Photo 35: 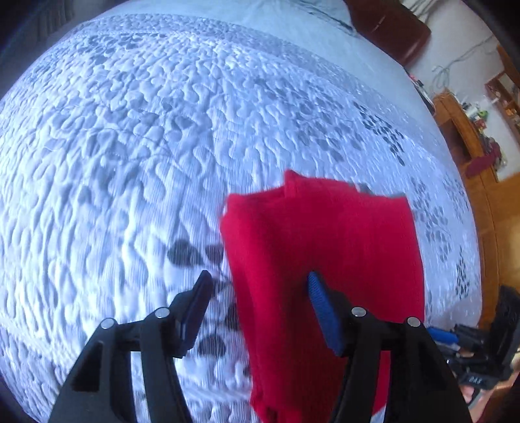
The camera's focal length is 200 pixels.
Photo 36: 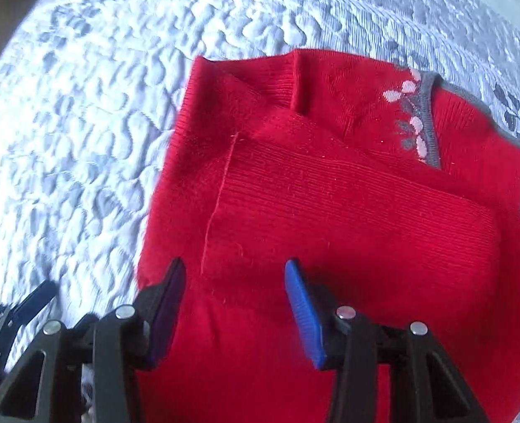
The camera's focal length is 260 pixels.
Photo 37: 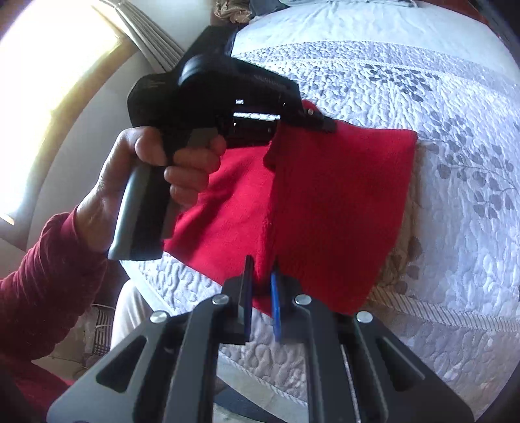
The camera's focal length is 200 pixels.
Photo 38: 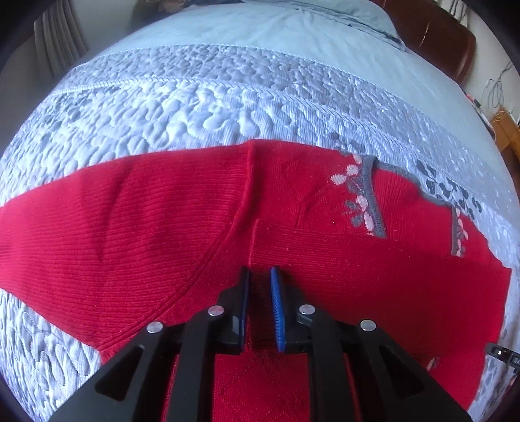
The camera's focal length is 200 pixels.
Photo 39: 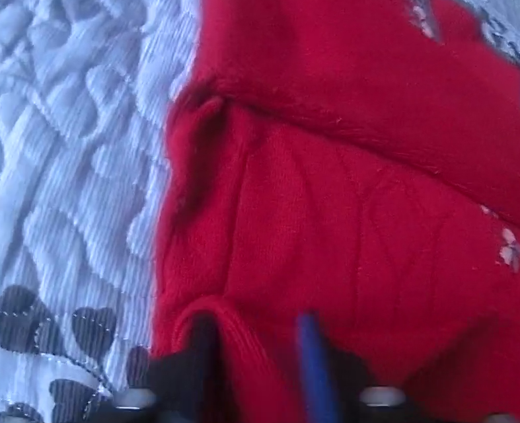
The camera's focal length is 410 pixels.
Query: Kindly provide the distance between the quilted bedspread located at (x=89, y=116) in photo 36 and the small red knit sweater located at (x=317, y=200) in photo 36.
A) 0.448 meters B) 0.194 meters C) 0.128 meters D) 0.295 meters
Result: B
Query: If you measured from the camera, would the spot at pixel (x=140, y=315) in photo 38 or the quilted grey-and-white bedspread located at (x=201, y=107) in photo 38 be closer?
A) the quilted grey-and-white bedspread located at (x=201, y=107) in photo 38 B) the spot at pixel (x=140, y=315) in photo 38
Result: B
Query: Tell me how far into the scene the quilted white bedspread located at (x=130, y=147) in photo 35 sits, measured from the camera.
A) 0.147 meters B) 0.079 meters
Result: A
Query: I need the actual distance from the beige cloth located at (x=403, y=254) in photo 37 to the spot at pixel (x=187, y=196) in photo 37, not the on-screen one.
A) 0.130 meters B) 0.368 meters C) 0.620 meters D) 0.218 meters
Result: D
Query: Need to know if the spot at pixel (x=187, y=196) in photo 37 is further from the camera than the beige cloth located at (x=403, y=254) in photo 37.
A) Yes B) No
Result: B
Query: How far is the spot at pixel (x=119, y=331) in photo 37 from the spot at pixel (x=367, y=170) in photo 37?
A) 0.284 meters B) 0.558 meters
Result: B
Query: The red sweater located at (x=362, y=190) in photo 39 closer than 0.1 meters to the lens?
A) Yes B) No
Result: B
